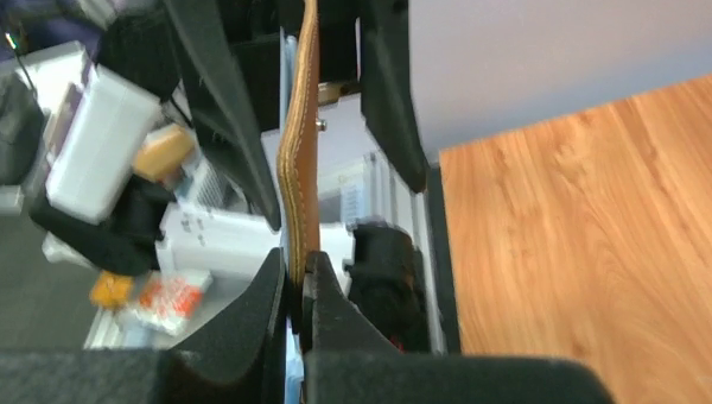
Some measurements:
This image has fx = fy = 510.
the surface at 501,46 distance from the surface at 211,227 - 45.9 centimeters
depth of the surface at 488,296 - 59.3 centimeters
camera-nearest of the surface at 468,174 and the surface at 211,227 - the surface at 211,227
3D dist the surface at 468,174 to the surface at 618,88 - 24.6 centimeters
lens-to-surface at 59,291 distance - 233.8 centimeters
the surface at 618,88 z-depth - 73.8 centimeters
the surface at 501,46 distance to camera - 70.0 centimeters
